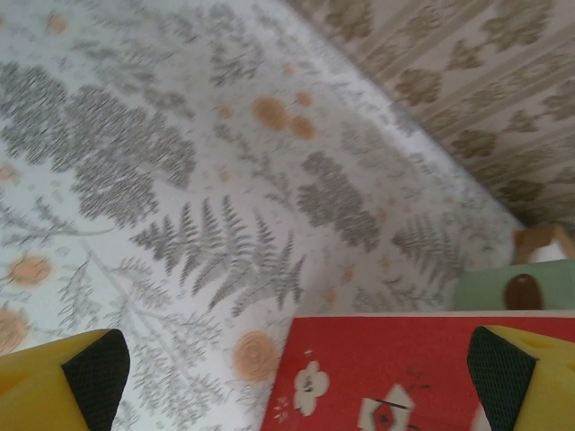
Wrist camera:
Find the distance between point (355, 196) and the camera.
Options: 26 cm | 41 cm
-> 41 cm
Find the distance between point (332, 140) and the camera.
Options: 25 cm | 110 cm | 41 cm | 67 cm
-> 41 cm
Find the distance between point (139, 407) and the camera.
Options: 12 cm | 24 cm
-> 24 cm
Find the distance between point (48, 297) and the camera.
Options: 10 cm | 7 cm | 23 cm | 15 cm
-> 23 cm
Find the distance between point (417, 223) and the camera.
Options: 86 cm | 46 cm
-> 46 cm
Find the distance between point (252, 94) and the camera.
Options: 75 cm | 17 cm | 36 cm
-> 36 cm
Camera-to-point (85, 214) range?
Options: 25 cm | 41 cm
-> 25 cm
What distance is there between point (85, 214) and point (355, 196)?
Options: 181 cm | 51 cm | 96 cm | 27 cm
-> 27 cm
